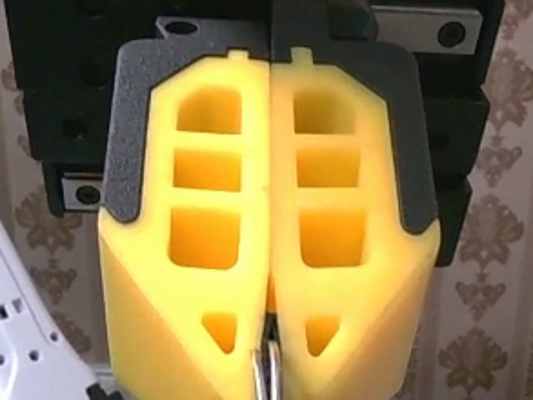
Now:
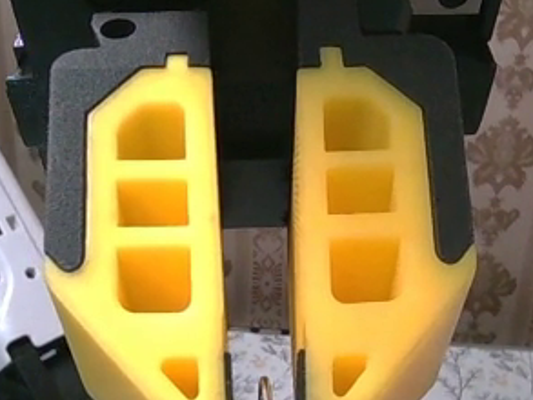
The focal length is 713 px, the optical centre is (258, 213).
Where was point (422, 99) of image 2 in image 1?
moved
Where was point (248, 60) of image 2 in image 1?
moved
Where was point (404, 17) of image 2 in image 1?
moved
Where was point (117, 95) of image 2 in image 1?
moved
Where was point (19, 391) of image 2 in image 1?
out of view
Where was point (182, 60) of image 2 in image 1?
moved
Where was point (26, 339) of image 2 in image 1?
out of view
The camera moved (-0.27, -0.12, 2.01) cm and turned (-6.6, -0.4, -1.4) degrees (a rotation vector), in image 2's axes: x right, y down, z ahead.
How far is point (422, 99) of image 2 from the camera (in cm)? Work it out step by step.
In image 1: it moved, so can't triangulate
Depth by eye ≈ 11.7 cm
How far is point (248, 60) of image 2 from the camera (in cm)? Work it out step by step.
In image 1: it moved, so can't triangulate
Depth by eye ≈ 13.9 cm
